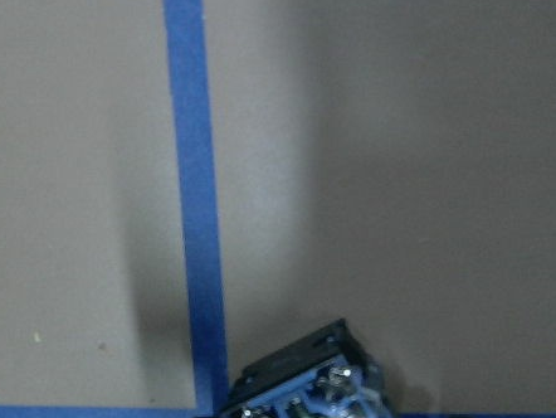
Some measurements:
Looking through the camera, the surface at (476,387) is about 0.155m away.
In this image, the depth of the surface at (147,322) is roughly 0.165m.
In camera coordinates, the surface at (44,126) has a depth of 0.162m.
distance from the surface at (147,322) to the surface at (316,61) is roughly 0.086m
